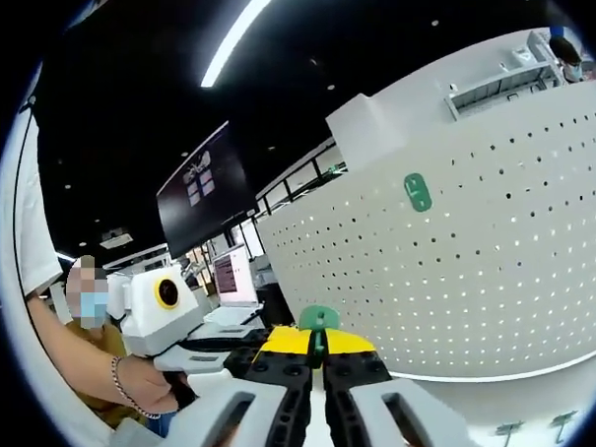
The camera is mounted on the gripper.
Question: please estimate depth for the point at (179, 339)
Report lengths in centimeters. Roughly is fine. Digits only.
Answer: 13

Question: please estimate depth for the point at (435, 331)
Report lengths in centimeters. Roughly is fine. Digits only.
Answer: 22

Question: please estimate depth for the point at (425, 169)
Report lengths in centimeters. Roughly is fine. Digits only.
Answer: 20

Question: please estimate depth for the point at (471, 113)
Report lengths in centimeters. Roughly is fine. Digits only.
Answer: 149

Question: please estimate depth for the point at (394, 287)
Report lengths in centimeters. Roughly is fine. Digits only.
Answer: 26

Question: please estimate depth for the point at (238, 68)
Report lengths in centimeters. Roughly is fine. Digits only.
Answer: 172

